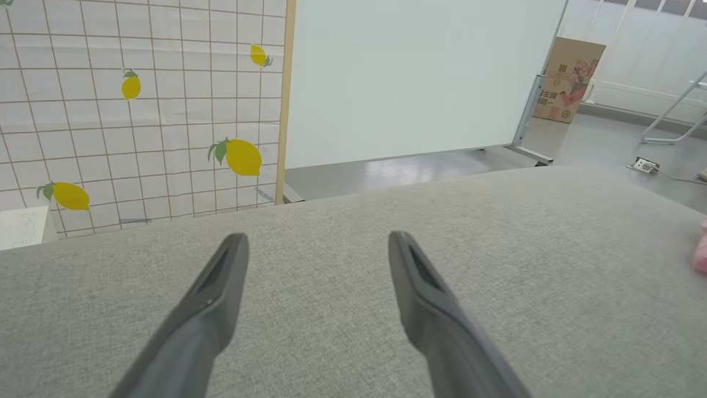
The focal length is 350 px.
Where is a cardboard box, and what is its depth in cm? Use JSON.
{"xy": [568, 72], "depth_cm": 226.1}
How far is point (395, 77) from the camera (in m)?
1.048
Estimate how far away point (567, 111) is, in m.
2.358
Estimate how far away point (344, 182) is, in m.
1.120
